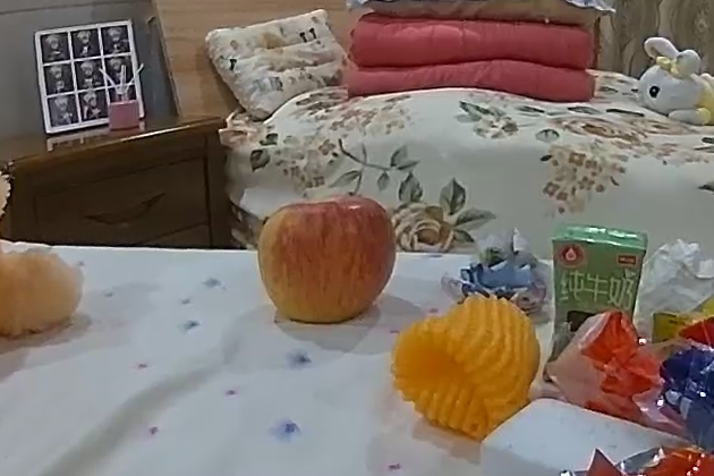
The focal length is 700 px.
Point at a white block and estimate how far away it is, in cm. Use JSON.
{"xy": [558, 461], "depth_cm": 26.2}
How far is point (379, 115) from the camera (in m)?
1.37
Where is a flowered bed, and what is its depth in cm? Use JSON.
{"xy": [569, 189], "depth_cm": 114.8}
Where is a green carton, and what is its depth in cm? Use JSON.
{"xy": [597, 280], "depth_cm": 35.6}
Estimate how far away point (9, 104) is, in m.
1.34
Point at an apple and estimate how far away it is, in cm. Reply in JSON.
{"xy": [328, 257], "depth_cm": 42.3}
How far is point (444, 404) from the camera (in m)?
0.33
